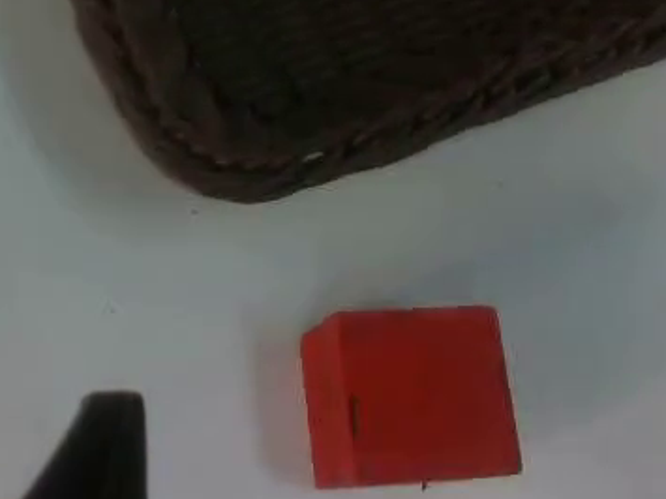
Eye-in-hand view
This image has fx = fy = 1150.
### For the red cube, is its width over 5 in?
No

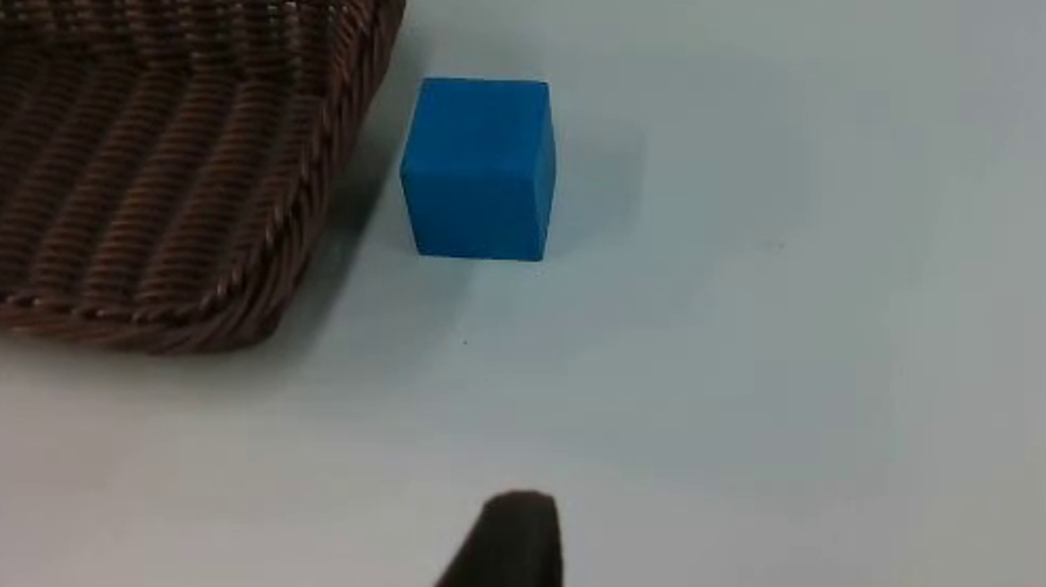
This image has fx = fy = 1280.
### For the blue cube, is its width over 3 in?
No

